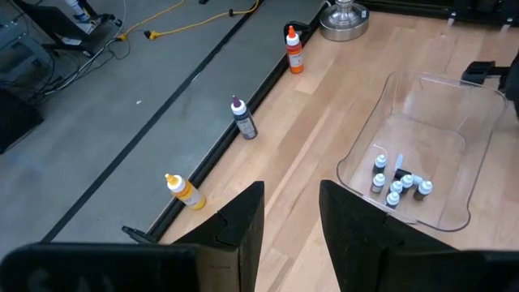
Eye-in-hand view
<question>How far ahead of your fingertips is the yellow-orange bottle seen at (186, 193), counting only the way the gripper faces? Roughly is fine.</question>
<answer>12 inches in the pointing direction.</answer>
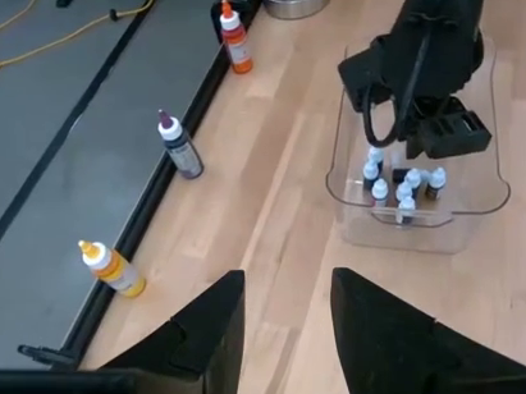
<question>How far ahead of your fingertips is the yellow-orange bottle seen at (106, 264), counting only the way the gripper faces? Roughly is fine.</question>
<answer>12 inches in the pointing direction.</answer>
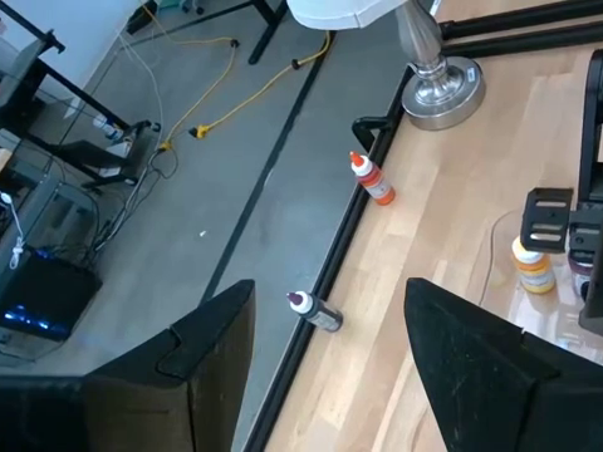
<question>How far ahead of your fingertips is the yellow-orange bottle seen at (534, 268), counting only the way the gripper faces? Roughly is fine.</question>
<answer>11 inches in the pointing direction.</answer>
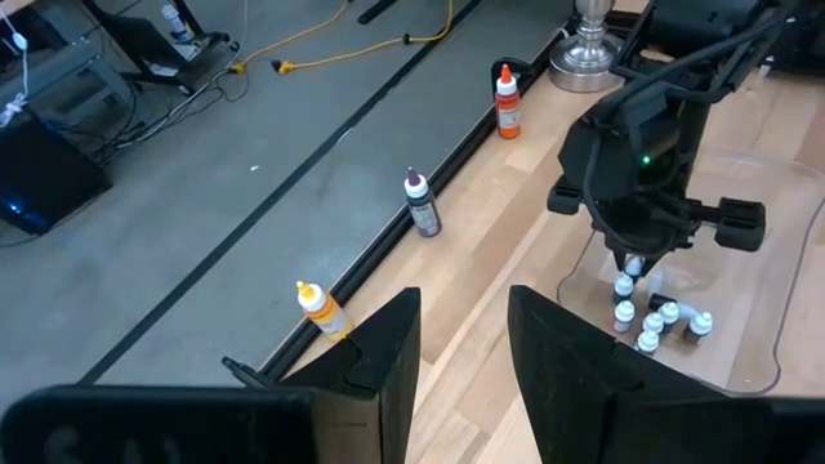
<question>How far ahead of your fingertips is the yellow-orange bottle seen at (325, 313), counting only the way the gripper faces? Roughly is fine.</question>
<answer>12 inches in the pointing direction.</answer>
